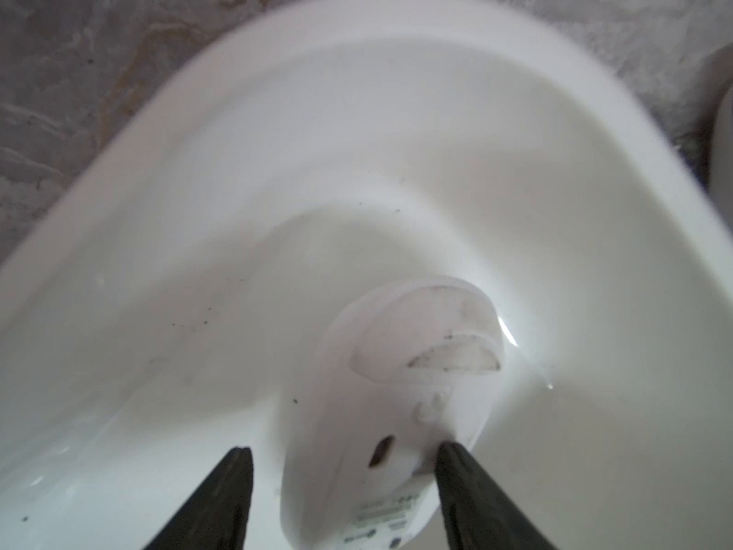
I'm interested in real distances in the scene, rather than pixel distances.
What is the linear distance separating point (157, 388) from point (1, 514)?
7.4cm

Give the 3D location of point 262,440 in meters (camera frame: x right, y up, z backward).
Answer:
(-0.039, -0.058, -0.111)

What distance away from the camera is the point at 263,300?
0.10m

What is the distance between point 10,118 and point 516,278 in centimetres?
16.9

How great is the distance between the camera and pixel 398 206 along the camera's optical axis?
10.4cm

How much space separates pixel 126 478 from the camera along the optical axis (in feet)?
0.34

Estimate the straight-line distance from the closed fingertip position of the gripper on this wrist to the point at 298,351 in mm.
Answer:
35

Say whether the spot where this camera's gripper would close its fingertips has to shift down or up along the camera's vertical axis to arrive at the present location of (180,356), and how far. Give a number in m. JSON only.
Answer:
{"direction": "up", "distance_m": 0.026}

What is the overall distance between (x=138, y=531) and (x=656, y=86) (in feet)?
0.79

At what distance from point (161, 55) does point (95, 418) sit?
115 millimetres

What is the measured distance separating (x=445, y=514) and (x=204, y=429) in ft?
0.28

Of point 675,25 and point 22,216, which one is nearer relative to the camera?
point 22,216

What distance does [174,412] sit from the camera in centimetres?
10.4

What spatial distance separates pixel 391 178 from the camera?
0.10m

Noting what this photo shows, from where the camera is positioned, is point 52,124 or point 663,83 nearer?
point 52,124

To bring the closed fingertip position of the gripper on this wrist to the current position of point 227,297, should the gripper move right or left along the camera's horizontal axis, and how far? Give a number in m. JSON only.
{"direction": "left", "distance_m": 0.041}

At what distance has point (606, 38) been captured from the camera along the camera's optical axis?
111mm

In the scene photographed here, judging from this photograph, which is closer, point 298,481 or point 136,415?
point 298,481

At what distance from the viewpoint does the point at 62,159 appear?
90 millimetres

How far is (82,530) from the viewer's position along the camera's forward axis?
104mm

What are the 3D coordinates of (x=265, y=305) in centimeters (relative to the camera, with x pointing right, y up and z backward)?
(-3.5, -1.0, -10.4)

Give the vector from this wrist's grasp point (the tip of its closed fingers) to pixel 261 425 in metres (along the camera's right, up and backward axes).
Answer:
(-0.032, 0.001, -0.016)

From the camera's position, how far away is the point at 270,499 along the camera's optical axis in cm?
11.5

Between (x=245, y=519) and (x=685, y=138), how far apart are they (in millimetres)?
188

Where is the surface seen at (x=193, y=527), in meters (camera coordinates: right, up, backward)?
(-0.035, -0.048, -0.059)
